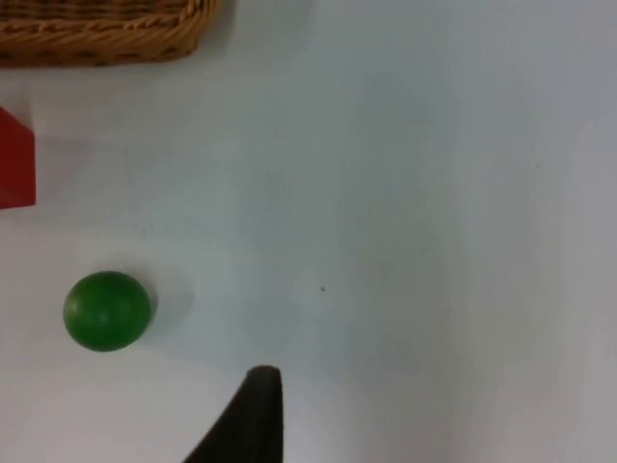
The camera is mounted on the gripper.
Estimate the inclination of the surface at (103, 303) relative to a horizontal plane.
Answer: around 14°
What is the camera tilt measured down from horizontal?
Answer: around 76°
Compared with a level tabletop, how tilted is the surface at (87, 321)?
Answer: around 12°
